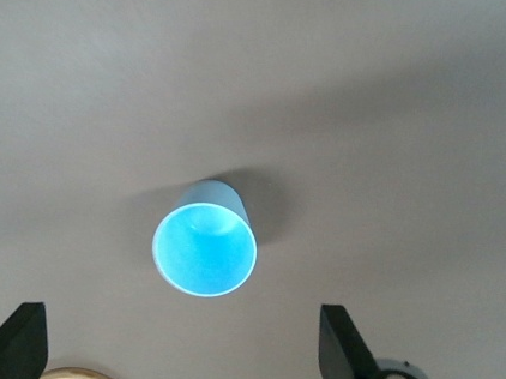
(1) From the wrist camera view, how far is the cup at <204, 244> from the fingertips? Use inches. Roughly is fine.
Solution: About 10 in.
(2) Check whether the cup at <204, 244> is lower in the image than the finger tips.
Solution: No.
